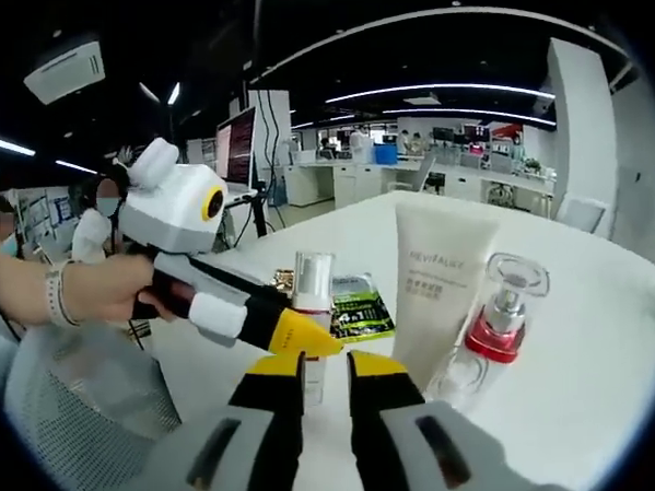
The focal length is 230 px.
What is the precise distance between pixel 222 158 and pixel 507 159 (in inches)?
183.97

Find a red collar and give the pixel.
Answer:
(499, 322)

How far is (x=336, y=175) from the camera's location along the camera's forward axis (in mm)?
3095

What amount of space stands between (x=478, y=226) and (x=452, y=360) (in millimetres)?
73

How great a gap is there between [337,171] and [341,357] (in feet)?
9.952

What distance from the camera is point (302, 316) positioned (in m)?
0.137

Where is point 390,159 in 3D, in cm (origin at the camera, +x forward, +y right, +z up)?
(277.6, 82.5, 112.9)

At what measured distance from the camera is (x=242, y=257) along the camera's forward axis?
0.528 meters

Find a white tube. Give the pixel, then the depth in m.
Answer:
(444,283), 0.118 m

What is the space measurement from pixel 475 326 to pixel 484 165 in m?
4.633

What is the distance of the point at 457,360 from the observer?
10.0cm

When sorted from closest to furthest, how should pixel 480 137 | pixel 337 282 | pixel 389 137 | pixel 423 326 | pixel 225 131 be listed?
pixel 423 326
pixel 337 282
pixel 225 131
pixel 480 137
pixel 389 137

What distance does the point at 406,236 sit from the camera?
0.129 metres

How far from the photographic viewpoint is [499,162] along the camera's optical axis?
325.7cm

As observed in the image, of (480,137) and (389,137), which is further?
(389,137)

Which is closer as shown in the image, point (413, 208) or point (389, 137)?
point (413, 208)

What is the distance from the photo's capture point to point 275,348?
0.414 feet

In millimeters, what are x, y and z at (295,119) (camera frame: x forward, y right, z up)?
(5149, -795, 3174)

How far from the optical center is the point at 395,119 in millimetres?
5050
